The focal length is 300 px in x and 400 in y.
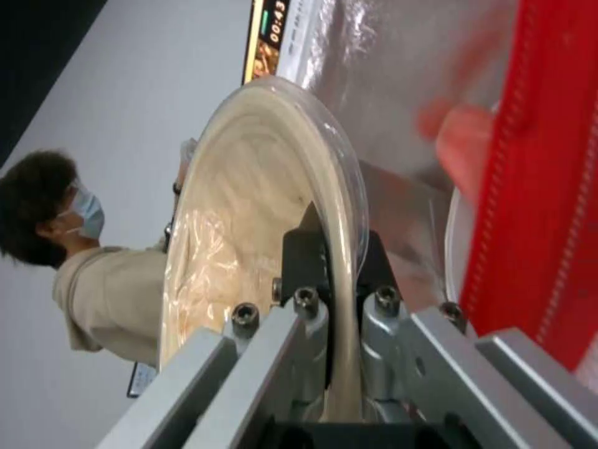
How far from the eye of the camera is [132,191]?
9.470ft

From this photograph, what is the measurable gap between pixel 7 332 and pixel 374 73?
10.457ft

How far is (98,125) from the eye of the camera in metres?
2.99

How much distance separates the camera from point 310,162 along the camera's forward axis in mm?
127

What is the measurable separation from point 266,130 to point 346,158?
49 mm

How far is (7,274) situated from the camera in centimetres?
244.0

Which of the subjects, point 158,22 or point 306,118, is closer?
point 306,118

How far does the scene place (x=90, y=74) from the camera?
3.09m

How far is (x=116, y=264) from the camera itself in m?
0.80

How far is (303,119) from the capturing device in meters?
0.13

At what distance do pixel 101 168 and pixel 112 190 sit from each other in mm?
219

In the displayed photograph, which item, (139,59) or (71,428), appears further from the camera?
(139,59)

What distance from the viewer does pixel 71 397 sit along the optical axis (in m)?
2.30

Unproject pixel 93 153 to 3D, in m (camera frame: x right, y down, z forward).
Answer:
(-2.000, -0.516, 2.910)

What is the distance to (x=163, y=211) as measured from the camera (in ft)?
9.34

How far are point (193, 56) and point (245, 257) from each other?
3.64 m

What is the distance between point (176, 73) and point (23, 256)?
2775 millimetres

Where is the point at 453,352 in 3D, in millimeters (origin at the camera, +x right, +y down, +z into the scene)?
(39, 24, 75)

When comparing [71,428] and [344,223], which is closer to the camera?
[344,223]

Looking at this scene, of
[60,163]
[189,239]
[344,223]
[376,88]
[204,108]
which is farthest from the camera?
[204,108]

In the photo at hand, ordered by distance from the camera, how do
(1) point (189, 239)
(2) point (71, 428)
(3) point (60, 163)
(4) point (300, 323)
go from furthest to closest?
(2) point (71, 428) > (3) point (60, 163) > (1) point (189, 239) > (4) point (300, 323)

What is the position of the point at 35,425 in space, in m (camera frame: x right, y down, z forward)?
(-1.950, 1.121, 2.211)

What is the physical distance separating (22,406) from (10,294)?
2.217 feet
